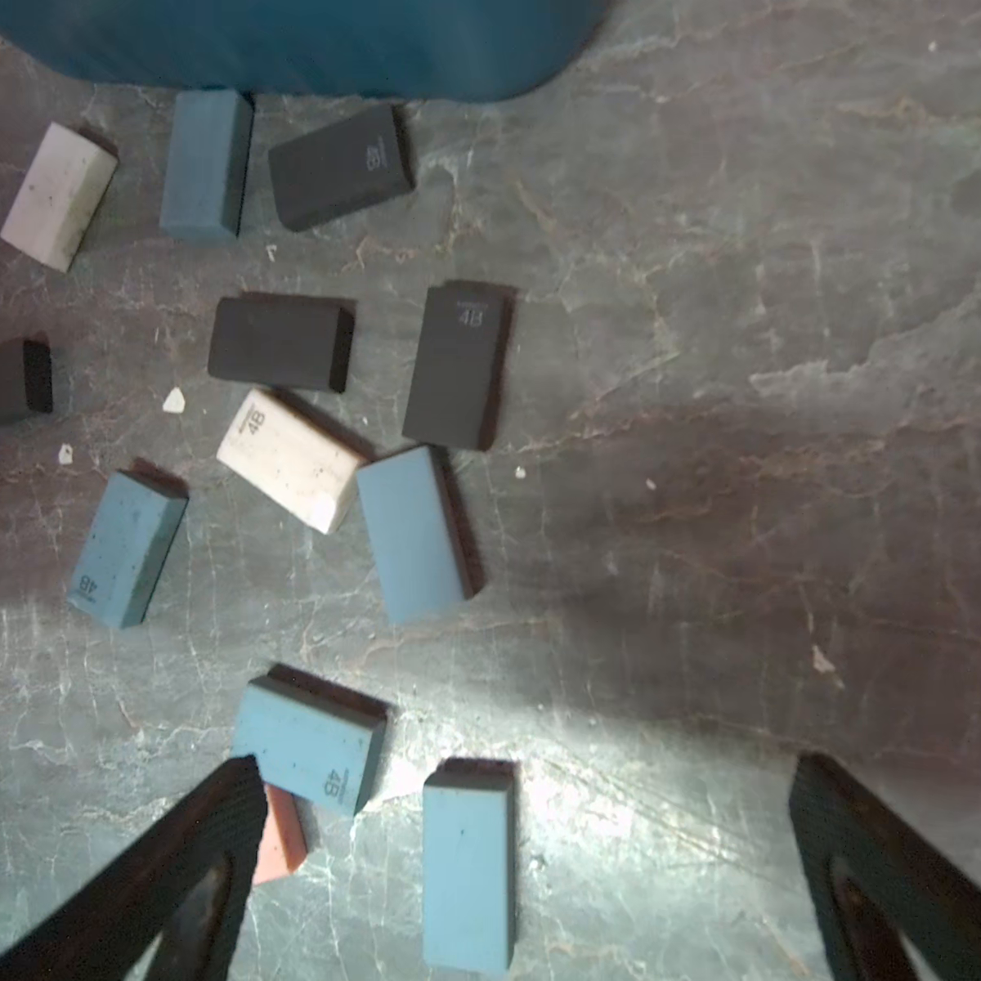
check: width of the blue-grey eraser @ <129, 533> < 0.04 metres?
Yes.

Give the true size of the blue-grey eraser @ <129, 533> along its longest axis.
Approximately 0.047 metres.

